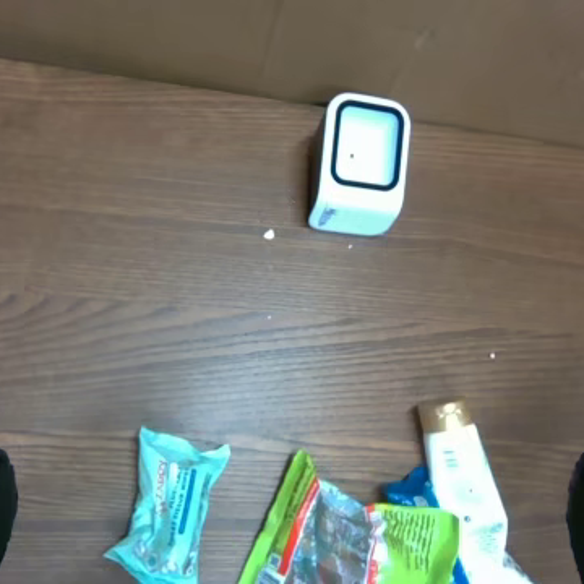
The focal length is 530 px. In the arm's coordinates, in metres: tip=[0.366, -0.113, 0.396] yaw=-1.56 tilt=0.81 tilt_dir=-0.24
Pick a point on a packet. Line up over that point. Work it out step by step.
Packet: at (156, 552)
Spot straight below the gripper: (171, 469)
Gap right in the picture ~ -0.007 m
Gap up in the picture ~ -0.062 m
Picture right, in the arm's axes = (cos(yaw), sin(yaw)) = (cos(-1.56), sin(-1.56)) = (0.011, -1.000)
Picture up, in the arm's axes = (-sin(yaw), cos(yaw)) = (1.000, 0.011)
Move = gap right * picture right + gap up * picture up = -0.007 * (0.011, -1.000) + (-0.062) * (1.000, 0.011) = (-0.062, 0.006) m
Goal = tip + move = (0.366, -0.113) + (-0.062, 0.006) = (0.304, -0.107) m
Length of the move = sqrt((-0.062)**2 + 0.006**2) = 0.062 m
Lined up before the move (within 0.02 m)? 0.062 >= 0.02, so no
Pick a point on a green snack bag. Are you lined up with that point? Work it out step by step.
Green snack bag: at (333, 541)
Spot straight below the gripper: (171, 469)
Gap right in the picture ~ 0.138 m
Gap up in the picture ~ -0.055 m
Picture right, in the arm's axes = (cos(yaw), sin(yaw)) = (cos(-1.56), sin(-1.56)) = (0.011, -1.000)
Picture up, in the arm's axes = (-sin(yaw), cos(yaw)) = (1.000, 0.011)
Move = gap right * picture right + gap up * picture up = 0.138 * (0.011, -1.000) + (-0.055) * (1.000, 0.011) = (-0.053, -0.139) m
Goal = tip + move = (0.366, -0.113) + (-0.053, -0.139) = (0.313, -0.252) m
Length of the move = sqrt((-0.053)**2 + (-0.139)**2) = 0.149 m
Lined up (within 0.02 m)? 0.149 >= 0.02, so no
